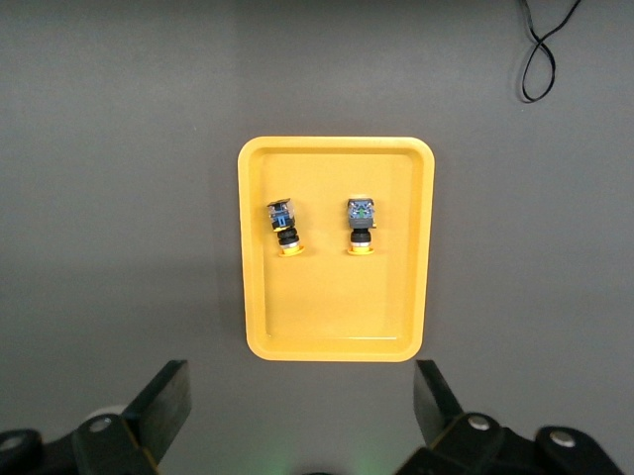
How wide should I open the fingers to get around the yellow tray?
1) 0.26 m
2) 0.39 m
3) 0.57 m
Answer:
1) 0.26 m
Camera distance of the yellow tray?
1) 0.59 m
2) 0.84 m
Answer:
1) 0.59 m
